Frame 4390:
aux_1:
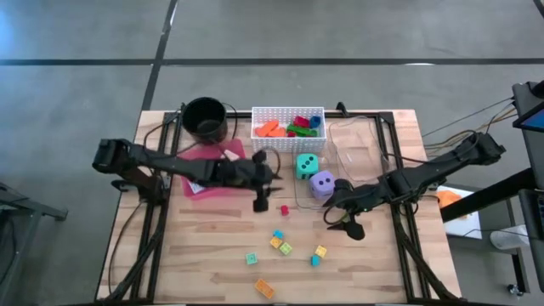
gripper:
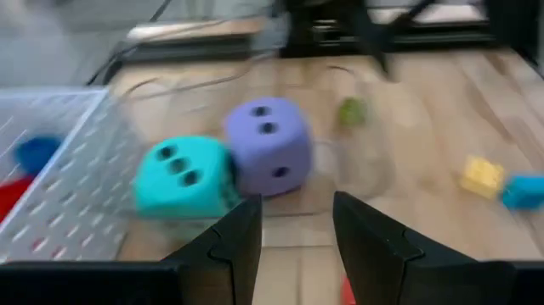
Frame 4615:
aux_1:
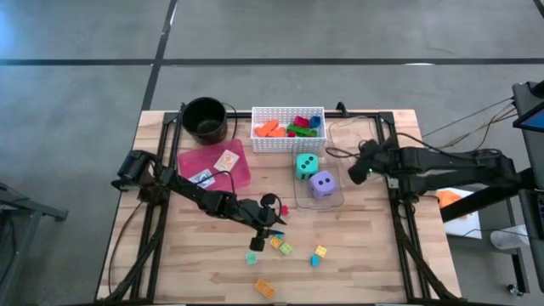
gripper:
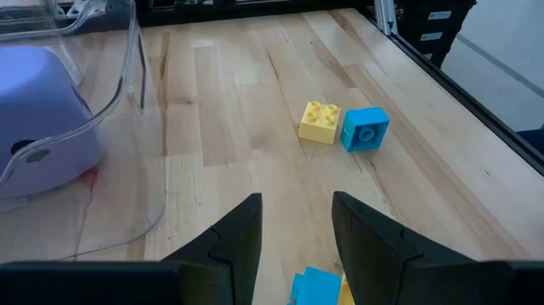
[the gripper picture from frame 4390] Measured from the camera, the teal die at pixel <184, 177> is 24.4cm away.
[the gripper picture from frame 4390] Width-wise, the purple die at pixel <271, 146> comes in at 7.9cm.
